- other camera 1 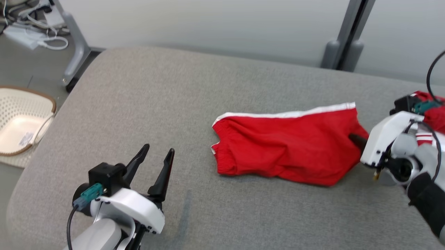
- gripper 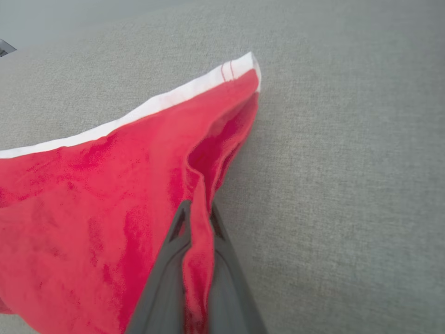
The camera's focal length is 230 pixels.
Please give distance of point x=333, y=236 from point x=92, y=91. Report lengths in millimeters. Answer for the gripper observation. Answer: 270
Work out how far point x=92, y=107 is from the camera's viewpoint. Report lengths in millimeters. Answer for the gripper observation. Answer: 237
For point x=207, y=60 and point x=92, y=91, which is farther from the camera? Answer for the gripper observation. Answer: point x=92, y=91
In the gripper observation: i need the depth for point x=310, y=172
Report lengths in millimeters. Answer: 145
